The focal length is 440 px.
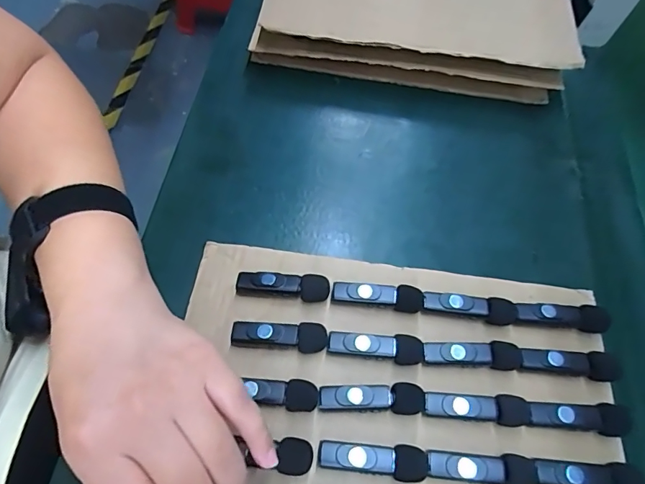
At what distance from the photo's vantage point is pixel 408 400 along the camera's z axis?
0.279 meters

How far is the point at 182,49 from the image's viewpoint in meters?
1.395

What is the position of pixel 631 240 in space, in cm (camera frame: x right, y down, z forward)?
(26.4, -0.2, 37.3)

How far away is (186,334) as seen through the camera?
0.772ft

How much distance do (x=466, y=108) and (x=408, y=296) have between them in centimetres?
22.3

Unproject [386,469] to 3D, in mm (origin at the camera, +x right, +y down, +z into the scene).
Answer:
(38, 134, 257)

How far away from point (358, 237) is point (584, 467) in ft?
0.683

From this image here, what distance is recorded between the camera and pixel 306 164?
37.9 centimetres

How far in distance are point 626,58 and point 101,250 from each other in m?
1.288

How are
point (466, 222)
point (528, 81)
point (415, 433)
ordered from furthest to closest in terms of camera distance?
point (528, 81)
point (466, 222)
point (415, 433)

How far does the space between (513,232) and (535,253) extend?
0.078ft

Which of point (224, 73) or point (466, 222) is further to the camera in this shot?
point (224, 73)

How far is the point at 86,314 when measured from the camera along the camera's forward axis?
232 millimetres

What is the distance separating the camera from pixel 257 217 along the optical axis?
353mm

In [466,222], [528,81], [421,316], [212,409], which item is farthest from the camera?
[528,81]

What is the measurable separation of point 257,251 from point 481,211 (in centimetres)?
19.0

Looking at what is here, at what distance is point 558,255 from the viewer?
1.153ft

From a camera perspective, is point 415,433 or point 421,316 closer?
point 415,433

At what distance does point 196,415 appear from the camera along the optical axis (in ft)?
0.688

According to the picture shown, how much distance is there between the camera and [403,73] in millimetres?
419

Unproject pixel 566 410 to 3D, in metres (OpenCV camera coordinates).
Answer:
(0.154, 0.107, 0.276)

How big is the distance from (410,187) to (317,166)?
0.083m

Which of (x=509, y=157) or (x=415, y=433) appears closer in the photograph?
(x=415, y=433)
